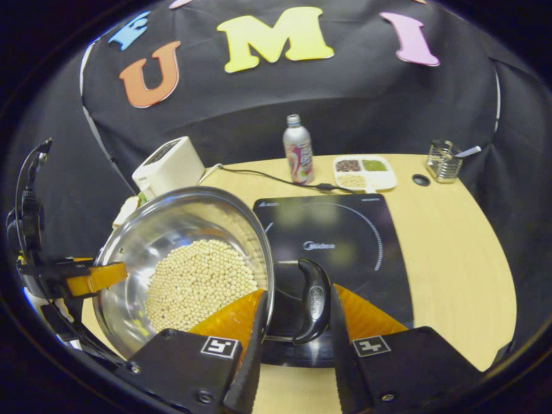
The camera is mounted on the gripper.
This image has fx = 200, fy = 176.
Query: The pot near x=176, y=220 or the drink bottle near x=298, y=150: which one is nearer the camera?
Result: the pot
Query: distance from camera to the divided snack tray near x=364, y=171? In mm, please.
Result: 491mm
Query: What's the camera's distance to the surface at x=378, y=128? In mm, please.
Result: 593mm
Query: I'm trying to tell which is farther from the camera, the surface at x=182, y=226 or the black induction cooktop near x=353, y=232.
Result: the black induction cooktop near x=353, y=232
